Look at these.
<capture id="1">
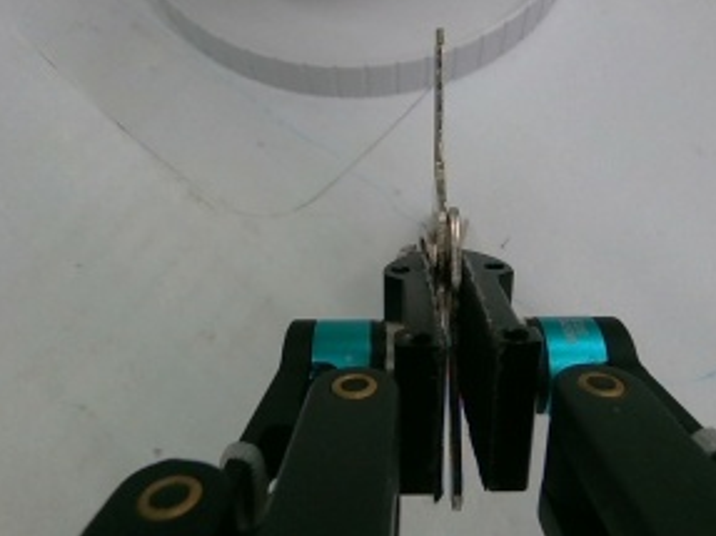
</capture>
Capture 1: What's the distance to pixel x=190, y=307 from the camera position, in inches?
6.7
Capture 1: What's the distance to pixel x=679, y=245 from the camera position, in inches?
6.6
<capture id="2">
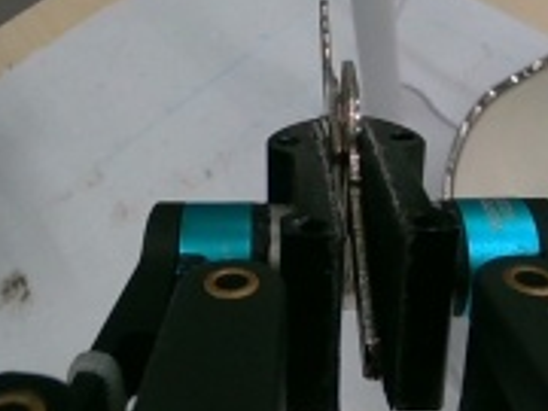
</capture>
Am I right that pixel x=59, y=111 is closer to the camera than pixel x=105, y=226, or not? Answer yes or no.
No
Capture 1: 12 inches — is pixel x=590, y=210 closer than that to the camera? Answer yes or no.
Yes
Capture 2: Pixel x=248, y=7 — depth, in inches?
18.5
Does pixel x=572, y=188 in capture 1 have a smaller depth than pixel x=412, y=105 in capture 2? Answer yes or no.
Yes
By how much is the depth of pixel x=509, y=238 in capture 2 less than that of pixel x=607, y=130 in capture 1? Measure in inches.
3.9
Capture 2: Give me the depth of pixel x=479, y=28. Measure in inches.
16.2
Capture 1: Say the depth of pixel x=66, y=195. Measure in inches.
7.3
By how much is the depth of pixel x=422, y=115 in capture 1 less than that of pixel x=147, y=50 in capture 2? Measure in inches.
11.1
